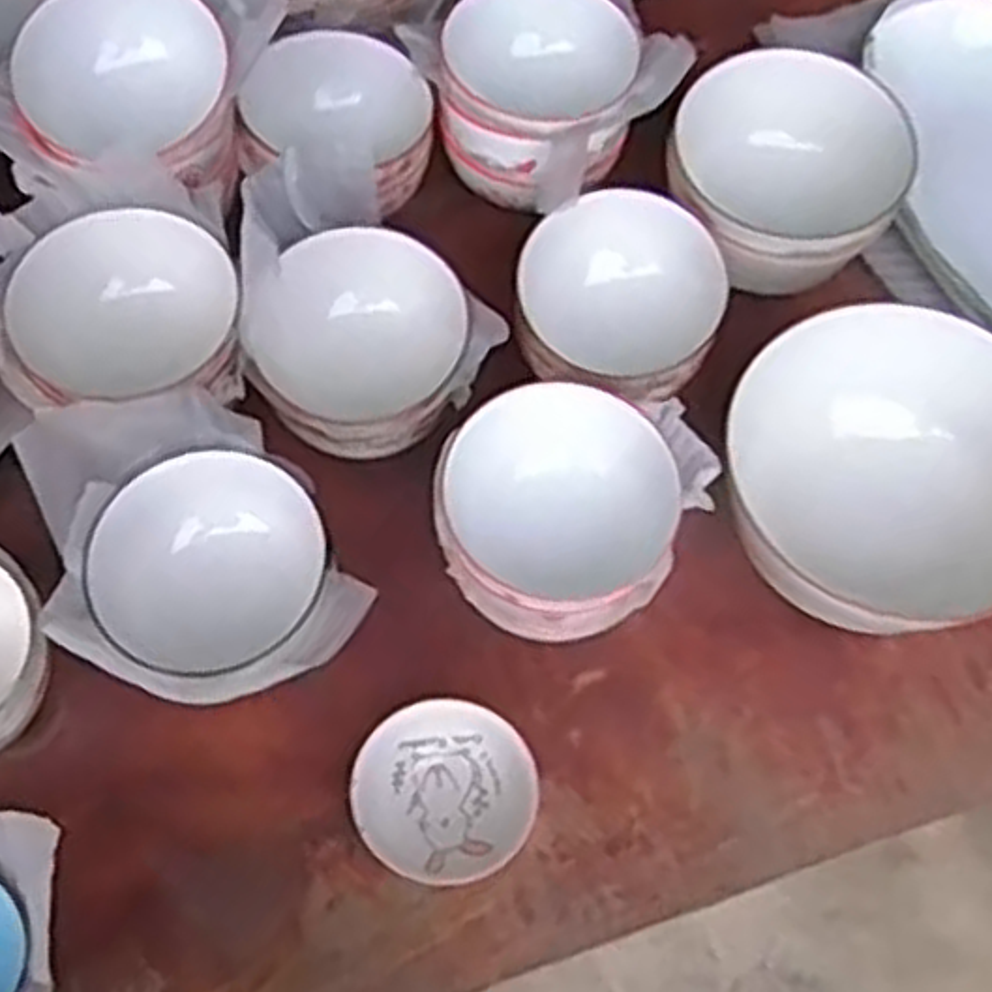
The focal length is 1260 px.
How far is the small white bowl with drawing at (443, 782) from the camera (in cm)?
69.7
